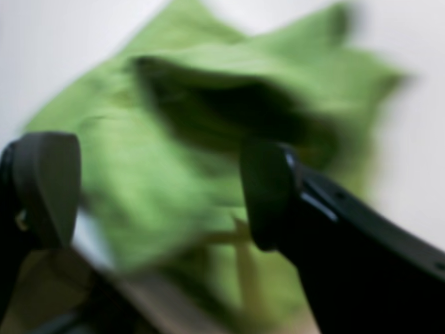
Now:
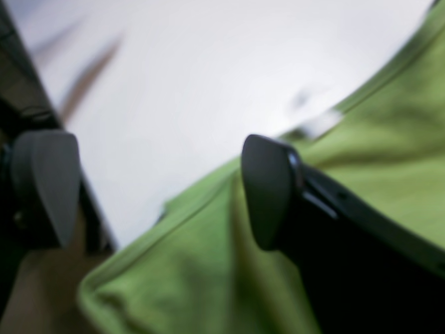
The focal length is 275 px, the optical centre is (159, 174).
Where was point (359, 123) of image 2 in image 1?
[178, 44]
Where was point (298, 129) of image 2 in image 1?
[140, 55]
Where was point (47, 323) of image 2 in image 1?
hidden
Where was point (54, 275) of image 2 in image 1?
out of view
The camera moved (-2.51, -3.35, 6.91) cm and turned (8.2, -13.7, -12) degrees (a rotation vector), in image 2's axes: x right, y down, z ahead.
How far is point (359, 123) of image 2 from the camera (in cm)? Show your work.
In image 1: (178, 44)
Lens distortion: small
Corrected for the turn = (178, 44) rotated by (-8.2, 13.7, 12) degrees = (266, 97)
Shift in x = 266 - 359 = -93 px
Pixels from centre = 266 - 159 = 107 px
Depth = (focal length * move right - pixels from centre * move ahead) / shift = (275 * (-2.51) - 107 * 6.91) / (-93) = (-690.25 - 739.37) / (-93) = -1429.62 / (-93) = 15.4 cm
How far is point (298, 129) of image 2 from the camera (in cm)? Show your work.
In image 1: (140, 55)
Lens distortion: small
Corrected for the turn = (140, 55) rotated by (-8.2, 13.7, 12) degrees = (226, 103)
Shift in x = 226 - 298 = -72 px
Pixels from centre = 226 - 159 = 67 px
Depth = (focal length * move right - pixels from centre * move ahead) / shift = (275 * (-2.51) - 67 * 6.91) / (-72) = (-690.25 - 462.97) / (-72) = -1153.22 / (-72) = 16.0 cm
